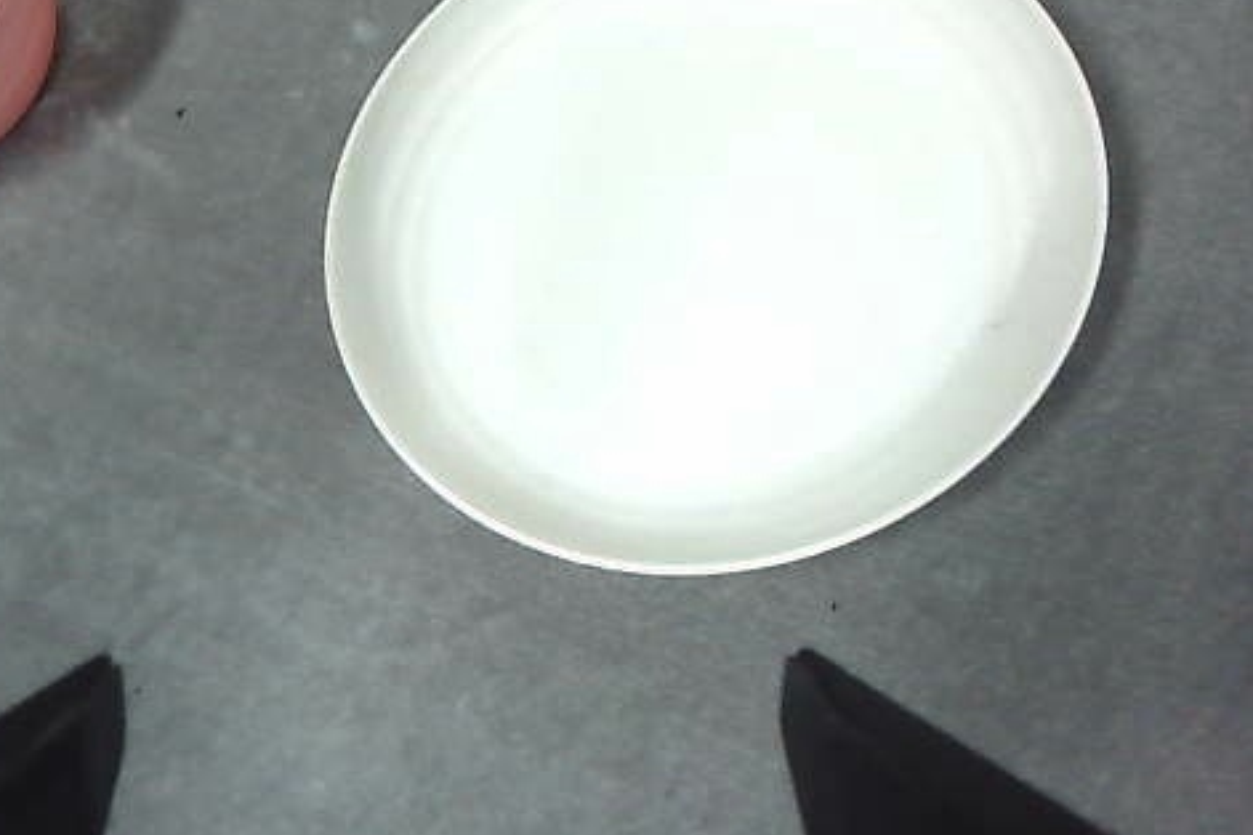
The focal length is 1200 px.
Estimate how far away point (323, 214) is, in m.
0.381
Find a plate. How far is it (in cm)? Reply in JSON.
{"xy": [722, 224], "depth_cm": 33.8}
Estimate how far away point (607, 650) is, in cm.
30.9
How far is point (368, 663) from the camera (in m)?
0.326
